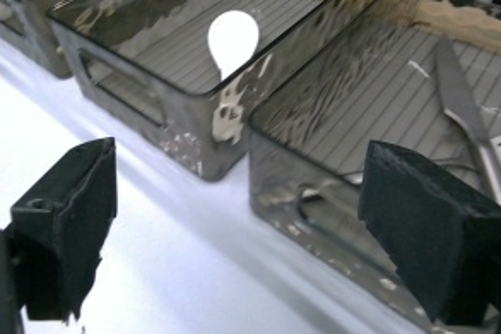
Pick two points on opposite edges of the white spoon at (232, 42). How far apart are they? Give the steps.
Actual size: about 4.3 cm
Endpoints: (211, 51), (259, 32)
Apparent size = sqrt((259 - 211)^2 + (51 - 32)^2) = 52 px
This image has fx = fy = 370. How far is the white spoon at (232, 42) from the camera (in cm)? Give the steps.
Depth = focal length * actual size / apparent size = 370 * 4.3 / 52 = 30.6 cm
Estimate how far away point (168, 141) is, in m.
0.24
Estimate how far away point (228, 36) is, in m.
0.31
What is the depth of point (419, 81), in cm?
28.3
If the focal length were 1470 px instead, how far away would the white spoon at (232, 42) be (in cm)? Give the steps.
Depth = focal length * actual size / apparent size = 1470 * 4.3 / 52 = 121.6 cm
